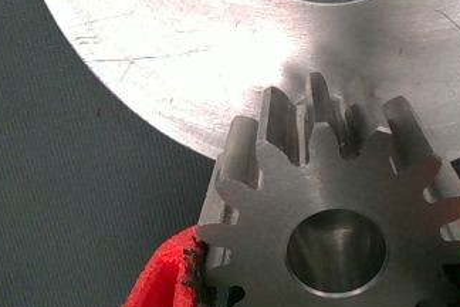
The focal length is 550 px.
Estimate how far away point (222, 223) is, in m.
0.08
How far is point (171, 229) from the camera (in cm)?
14.6
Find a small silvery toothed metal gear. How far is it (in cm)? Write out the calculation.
Pixel: (318, 273)
Endpoints: (214, 172), (444, 264)
Size in pixels = sqrt((444 - 214)^2 + (264 - 172)^2) = 248 px
Real size ≈ 3.7 cm
Depth = focal length * real size / size in pixels = 550 * 3.7 / 248 = 8.2 cm
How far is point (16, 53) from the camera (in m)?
0.13
